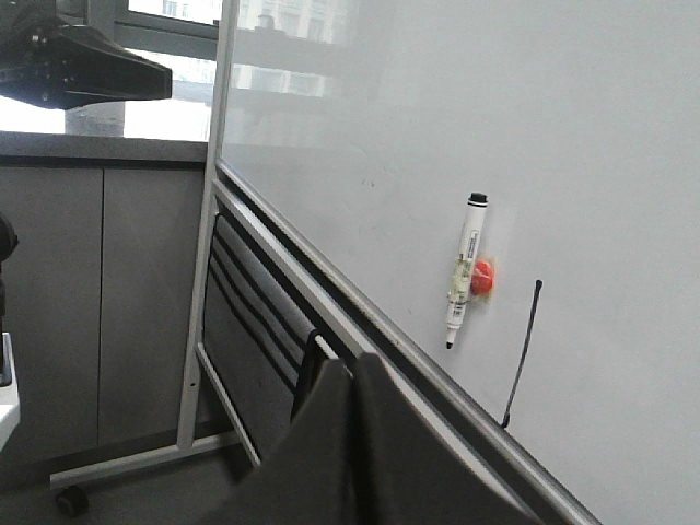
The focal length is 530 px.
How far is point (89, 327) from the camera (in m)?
1.070
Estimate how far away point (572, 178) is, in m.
0.372
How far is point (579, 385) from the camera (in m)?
0.377
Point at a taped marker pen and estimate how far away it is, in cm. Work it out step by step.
Position in the image: (457, 295)
Edge pixels: (448, 348), (479, 193)
Size in the image = √((479 - 448)² + (348 - 193)²) = 158 px
Physical size ≈ 14.1 cm
Depth = focal length · physical size / size in the image = 530 · 14.1 / 158 = 47.3 cm
